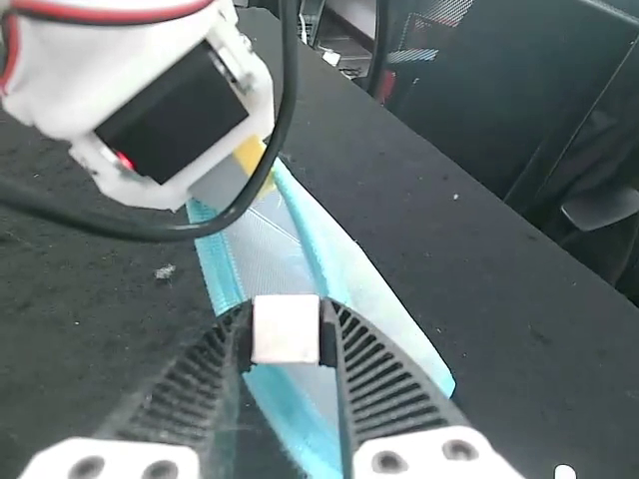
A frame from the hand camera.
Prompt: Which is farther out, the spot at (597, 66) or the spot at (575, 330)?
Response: The spot at (597, 66).

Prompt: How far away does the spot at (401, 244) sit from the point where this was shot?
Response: ~38.2 cm.

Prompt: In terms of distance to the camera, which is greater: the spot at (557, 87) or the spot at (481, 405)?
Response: The spot at (557, 87).

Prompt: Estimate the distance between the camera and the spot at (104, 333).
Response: ~26.5 cm.

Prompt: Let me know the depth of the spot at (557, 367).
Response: ~33.6 cm.

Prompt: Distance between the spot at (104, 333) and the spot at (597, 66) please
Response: ~60.0 cm.

